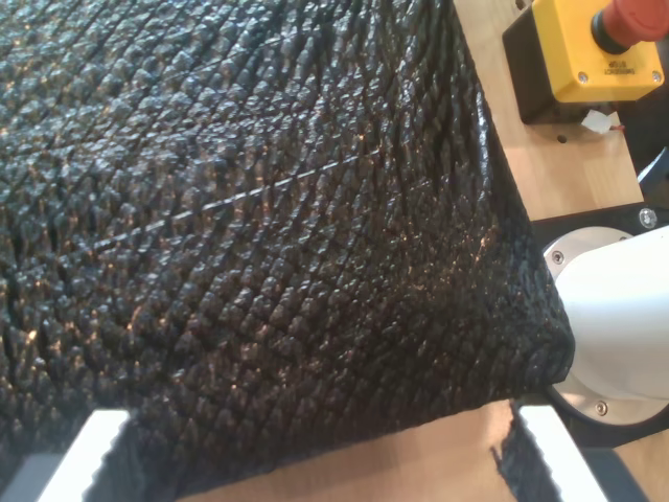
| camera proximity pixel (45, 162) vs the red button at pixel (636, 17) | Pixel (45, 162) |
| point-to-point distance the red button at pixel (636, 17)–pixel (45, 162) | 0.325 m |
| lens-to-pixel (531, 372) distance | 0.285 m |
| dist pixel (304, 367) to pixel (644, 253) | 0.209 m |
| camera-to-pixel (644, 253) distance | 0.347 m |
